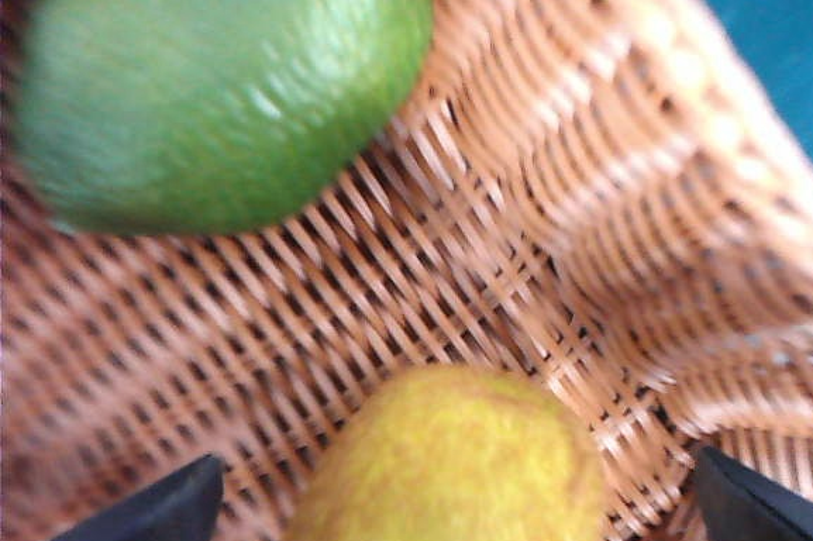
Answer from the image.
Report fingertip-to-glossy green fruit @ (189, 103) range. (Unit: metres) Leave out the unit.
Answer: 0.081
